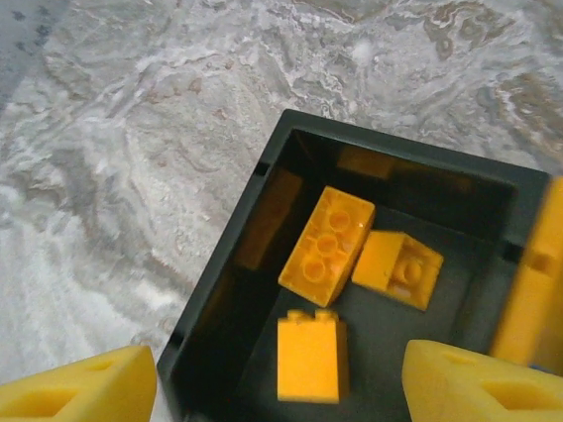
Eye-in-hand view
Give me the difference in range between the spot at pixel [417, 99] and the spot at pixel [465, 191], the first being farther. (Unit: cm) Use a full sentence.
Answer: The front-to-back separation from the spot at pixel [465, 191] back to the spot at pixel [417, 99] is 8.9 cm.
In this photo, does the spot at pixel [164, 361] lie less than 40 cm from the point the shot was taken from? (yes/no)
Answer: Yes
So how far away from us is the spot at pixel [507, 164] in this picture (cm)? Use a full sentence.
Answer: In this image, the depth of the spot at pixel [507, 164] is roughly 15.3 cm.
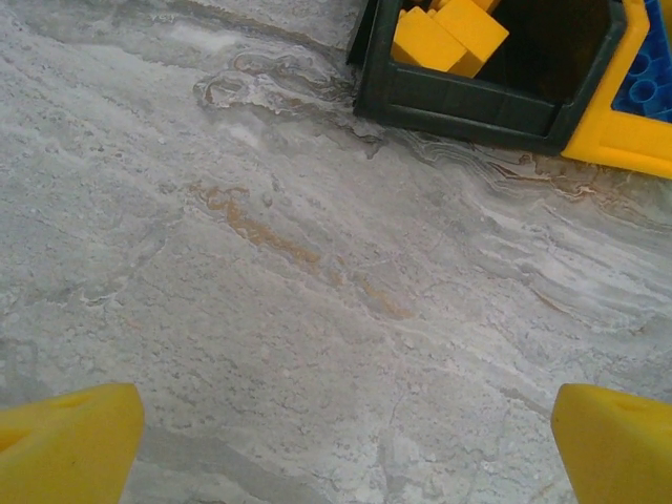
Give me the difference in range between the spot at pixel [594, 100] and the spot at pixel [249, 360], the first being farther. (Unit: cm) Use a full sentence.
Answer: The front-to-back separation from the spot at pixel [249, 360] back to the spot at pixel [594, 100] is 2.7 cm.
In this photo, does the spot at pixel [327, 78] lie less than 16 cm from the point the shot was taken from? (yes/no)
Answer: No
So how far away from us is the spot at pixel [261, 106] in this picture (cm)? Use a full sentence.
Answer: In this image, the depth of the spot at pixel [261, 106] is roughly 22.2 cm.
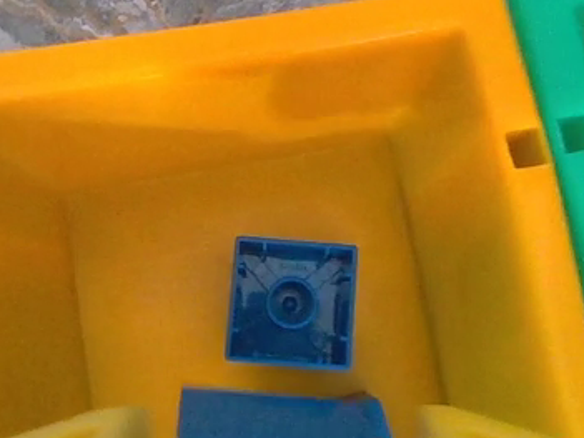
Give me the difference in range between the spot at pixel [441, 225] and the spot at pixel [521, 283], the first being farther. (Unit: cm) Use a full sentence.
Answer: The front-to-back separation from the spot at pixel [521, 283] back to the spot at pixel [441, 225] is 3.9 cm.
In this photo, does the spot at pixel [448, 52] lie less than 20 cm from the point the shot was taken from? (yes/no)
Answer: Yes
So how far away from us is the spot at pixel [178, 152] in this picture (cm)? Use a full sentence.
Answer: In this image, the depth of the spot at pixel [178, 152] is roughly 16.6 cm.
